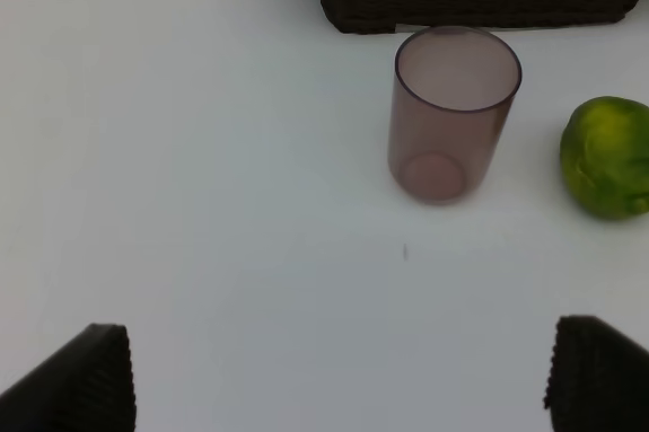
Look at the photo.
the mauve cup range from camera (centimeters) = 40
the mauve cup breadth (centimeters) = 6
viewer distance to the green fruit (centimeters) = 40
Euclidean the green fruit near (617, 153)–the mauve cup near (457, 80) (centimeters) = 10
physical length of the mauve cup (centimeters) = 11
